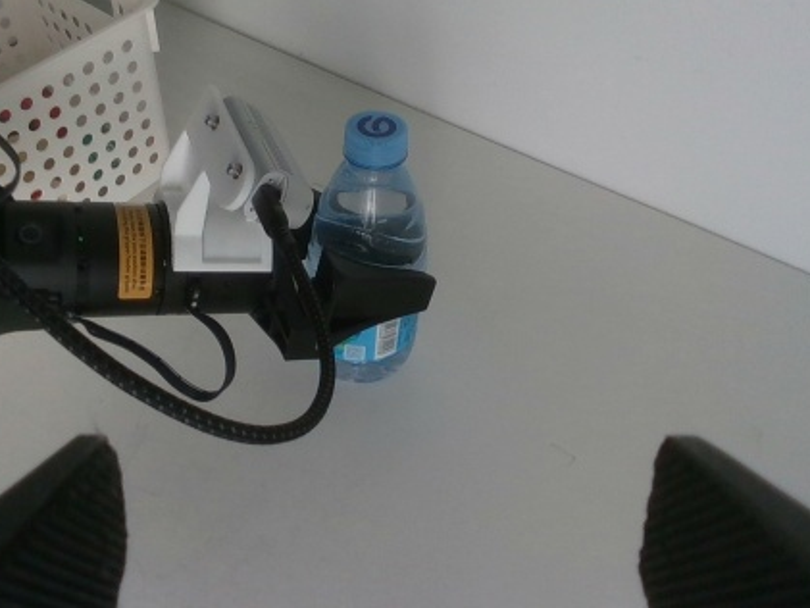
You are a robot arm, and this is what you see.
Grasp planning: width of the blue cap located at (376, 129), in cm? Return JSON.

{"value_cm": 3.1}

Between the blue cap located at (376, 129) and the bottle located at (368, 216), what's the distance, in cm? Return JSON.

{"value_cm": 4.5}

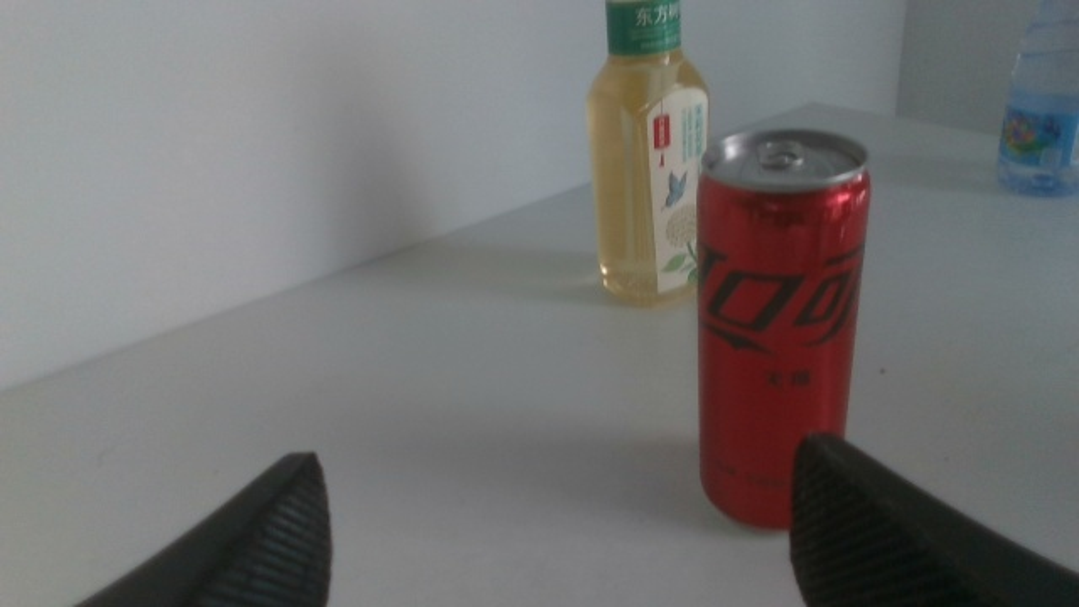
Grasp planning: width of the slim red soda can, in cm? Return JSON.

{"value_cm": 5.3}

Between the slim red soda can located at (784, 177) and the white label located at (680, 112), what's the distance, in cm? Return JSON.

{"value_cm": 19.4}

